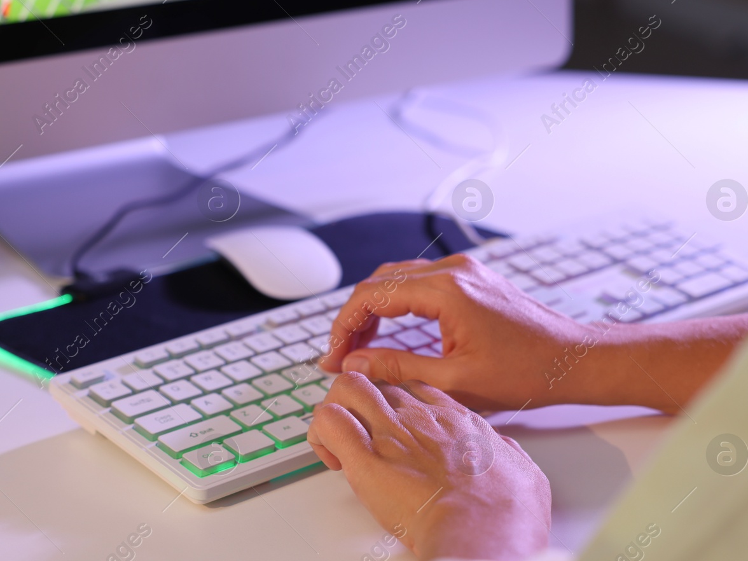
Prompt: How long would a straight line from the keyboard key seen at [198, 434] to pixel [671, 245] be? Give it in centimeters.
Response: Roughly 32.8 centimeters in a straight line.

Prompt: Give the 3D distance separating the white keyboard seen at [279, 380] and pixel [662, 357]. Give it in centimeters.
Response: Just about 19.4 centimeters.

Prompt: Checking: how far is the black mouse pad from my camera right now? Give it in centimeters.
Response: I'd estimate 77.0 centimeters.

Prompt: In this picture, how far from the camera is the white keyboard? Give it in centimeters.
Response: About 66.3 centimeters from the camera.

